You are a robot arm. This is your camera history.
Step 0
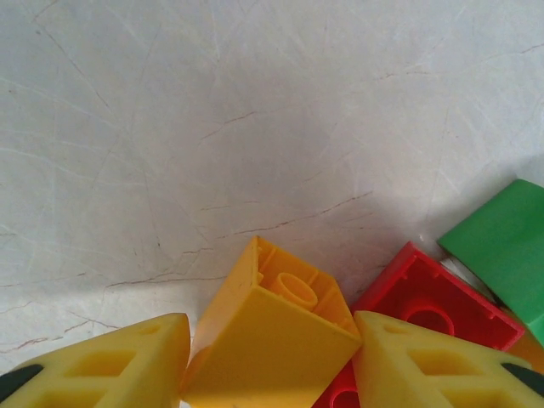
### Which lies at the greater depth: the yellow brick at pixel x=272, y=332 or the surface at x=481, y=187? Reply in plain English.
As for the yellow brick at pixel x=272, y=332 and the surface at x=481, y=187, the farther away is the surface at x=481, y=187.

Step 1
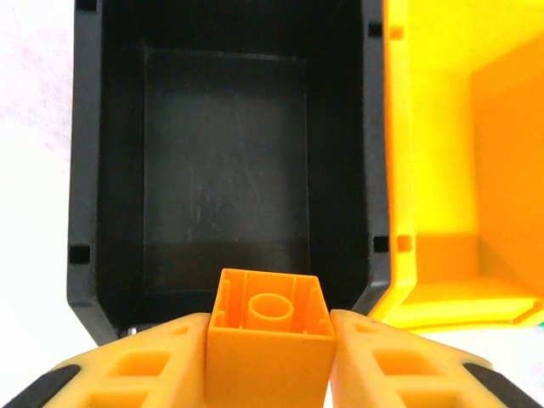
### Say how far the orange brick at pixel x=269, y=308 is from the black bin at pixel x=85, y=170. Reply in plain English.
distance from the orange brick at pixel x=269, y=308 to the black bin at pixel x=85, y=170 is roughly 79 millimeters

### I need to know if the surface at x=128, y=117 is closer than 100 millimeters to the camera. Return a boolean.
false

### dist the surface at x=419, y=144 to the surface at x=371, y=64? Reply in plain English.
In the real scene, the surface at x=419, y=144 and the surface at x=371, y=64 are separated by 107 millimeters, point to point.

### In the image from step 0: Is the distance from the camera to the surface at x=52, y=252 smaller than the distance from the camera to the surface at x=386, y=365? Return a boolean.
false

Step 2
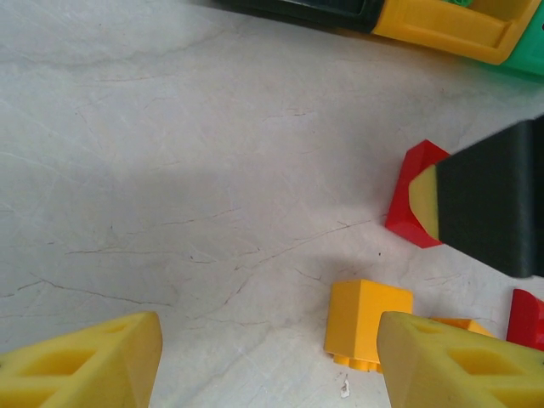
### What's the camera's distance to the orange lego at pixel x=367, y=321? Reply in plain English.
The camera sees the orange lego at pixel x=367, y=321 at a depth of 163 millimeters.

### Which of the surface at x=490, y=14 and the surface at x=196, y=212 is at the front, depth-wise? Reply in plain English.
Between the surface at x=490, y=14 and the surface at x=196, y=212, the one closer to the camera is the surface at x=196, y=212.

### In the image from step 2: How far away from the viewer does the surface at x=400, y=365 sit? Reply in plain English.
From where the picture was taken, the surface at x=400, y=365 is about 79 millimeters away.

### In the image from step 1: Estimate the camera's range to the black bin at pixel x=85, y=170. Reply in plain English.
The estimated depth of the black bin at pixel x=85, y=170 from the camera is 116 millimeters.

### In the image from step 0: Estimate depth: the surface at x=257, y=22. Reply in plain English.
The surface at x=257, y=22 appears at a camera distance of 88 millimeters.

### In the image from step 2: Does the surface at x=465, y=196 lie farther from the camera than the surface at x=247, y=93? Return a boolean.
false

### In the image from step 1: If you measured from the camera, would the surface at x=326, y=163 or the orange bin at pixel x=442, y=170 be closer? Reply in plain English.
Measured from the camera, the closer of the surface at x=326, y=163 and the orange bin at pixel x=442, y=170 is the surface at x=326, y=163.

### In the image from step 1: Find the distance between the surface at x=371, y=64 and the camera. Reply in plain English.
Seen from the camera, the surface at x=371, y=64 lies at a depth of 137 millimeters.

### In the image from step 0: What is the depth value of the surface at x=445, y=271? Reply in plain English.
The z-distance from the camera to the surface at x=445, y=271 is 91 millimeters.

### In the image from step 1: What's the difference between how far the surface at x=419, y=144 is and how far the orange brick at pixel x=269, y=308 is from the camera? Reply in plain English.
With the orange brick at pixel x=269, y=308 set to zero depth, the surface at x=419, y=144 sits at 129 millimeters.

